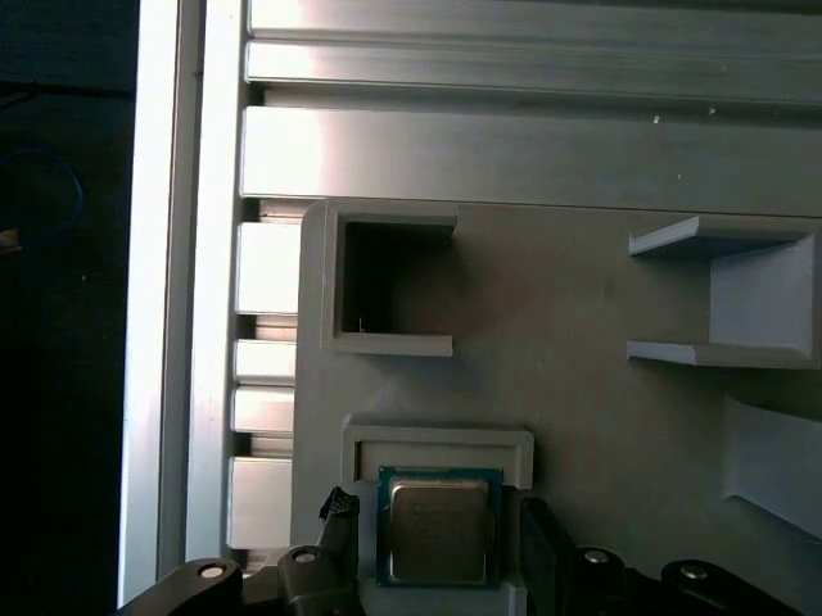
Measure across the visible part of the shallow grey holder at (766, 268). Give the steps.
Actual size ≈ 3.7 cm
Edges: (724, 366), (726, 223)
Size in the image = √((726 - 724)² + (366 - 223)²) = 143 px
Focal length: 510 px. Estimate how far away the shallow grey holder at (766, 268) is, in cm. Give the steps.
Depth = focal length · actual size / size in the image = 510 · 3.7 / 143 = 13.2 cm
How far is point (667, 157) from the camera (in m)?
0.17
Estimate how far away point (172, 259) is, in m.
0.17
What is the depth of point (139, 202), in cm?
17.2
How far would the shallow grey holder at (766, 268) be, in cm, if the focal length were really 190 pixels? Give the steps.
Depth = focal length · actual size / size in the image = 190 · 3.7 / 143 = 4.9 cm
